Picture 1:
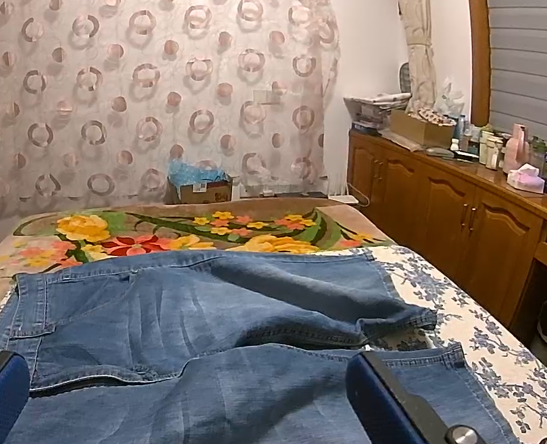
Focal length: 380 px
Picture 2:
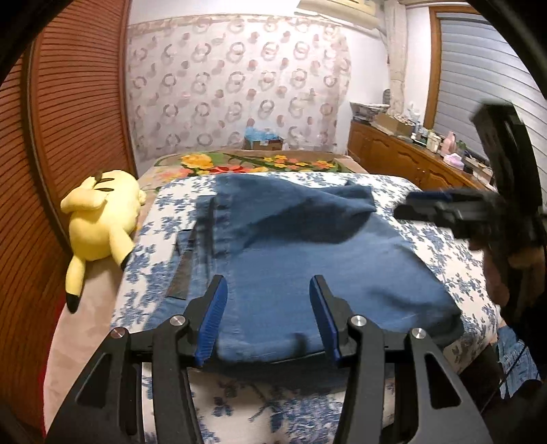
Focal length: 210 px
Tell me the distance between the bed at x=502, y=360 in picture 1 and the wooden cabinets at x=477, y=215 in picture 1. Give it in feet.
4.2 ft or so.
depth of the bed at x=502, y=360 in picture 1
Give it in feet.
Its depth is about 1.3 ft.
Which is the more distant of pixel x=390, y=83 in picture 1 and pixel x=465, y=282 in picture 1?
Pixel x=390, y=83 in picture 1 is further.
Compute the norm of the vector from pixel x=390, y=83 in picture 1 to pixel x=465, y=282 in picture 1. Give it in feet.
About 4.9 ft, straight-line.
